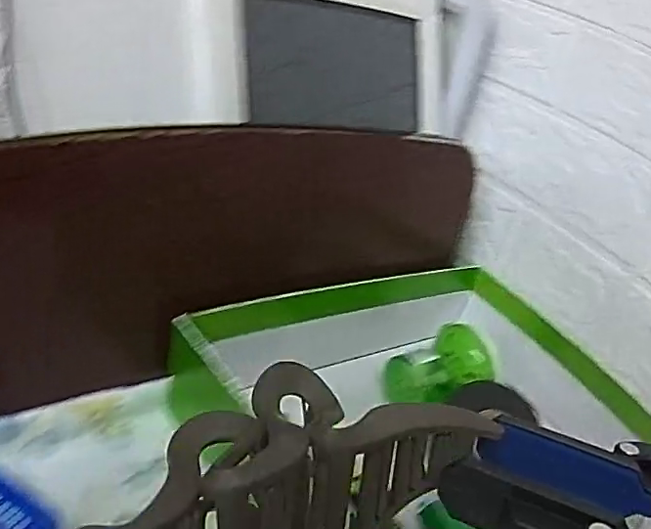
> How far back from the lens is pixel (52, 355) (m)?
about 0.286 metres
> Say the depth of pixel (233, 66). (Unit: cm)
about 33.9 centimetres
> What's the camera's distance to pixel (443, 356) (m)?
about 0.394 metres
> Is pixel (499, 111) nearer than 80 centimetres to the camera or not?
yes
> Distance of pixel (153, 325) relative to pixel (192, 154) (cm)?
about 9.9 centimetres
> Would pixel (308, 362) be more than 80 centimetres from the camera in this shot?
no
